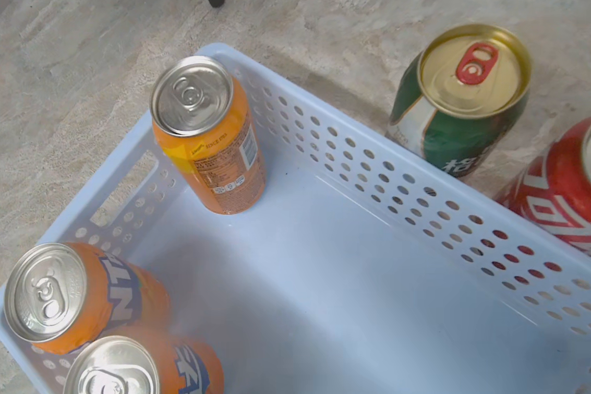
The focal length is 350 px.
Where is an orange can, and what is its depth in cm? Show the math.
Position in the image: (202, 117)
Edge pixels: (162, 150), (253, 123)
Span in pixels = √((253 − 162)² + (150 − 123)²) = 95 px
True span ≈ 6.1 cm
Depth = focal length × true span / span in pixels = 350 × 6.1 / 95 = 22.5 cm
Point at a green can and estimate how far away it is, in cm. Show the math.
Position in the image: (466, 82)
Edge pixels: (412, 62), (513, 124)
Span in pixels = √((513 − 412)² + (124 − 62)²) = 119 px
True span ≈ 6.1 cm
Depth = focal length × true span / span in pixels = 350 × 6.1 / 119 = 17.9 cm
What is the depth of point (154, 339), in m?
0.195
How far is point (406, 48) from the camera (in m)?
0.333
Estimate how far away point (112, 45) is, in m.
0.421
